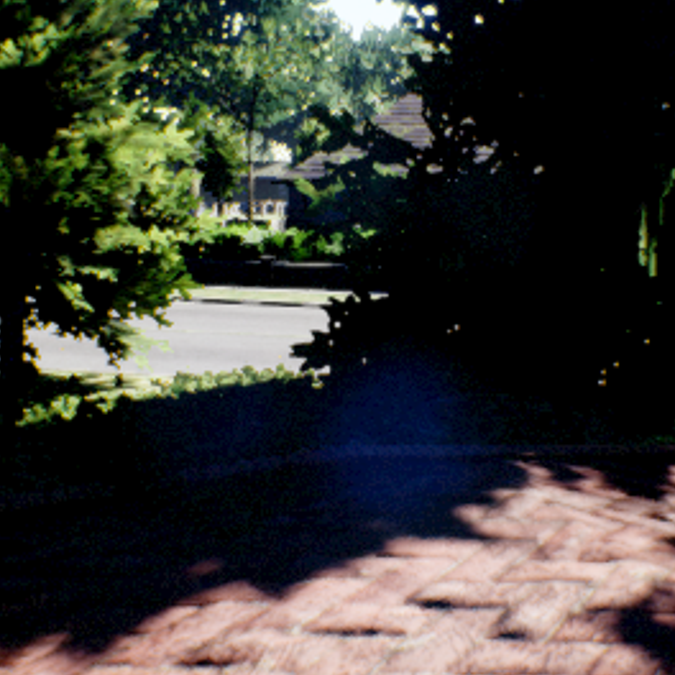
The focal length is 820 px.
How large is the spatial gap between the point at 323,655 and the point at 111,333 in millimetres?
5990

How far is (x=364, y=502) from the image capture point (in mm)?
3922

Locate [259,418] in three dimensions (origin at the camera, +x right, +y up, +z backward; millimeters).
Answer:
(-496, -514, -5377)

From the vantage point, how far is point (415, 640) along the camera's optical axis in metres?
2.75

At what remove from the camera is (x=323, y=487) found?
4.11 m

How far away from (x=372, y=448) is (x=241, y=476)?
0.80 m

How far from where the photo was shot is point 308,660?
2.63 m

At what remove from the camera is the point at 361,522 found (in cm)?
368

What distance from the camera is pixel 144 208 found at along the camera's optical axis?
828 cm

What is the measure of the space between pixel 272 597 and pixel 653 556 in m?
1.59

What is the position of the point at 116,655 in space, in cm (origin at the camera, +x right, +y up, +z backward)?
(-69, -99, -266)

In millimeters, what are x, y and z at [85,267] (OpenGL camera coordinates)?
(-2338, 669, -7725)

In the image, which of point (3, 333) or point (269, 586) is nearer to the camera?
point (269, 586)

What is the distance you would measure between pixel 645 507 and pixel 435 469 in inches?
42.0

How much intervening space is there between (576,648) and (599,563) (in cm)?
67

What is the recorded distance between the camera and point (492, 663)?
8.59 feet

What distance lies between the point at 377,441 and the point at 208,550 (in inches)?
71.7

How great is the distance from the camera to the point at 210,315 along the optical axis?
20259 millimetres

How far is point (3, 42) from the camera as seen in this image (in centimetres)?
727
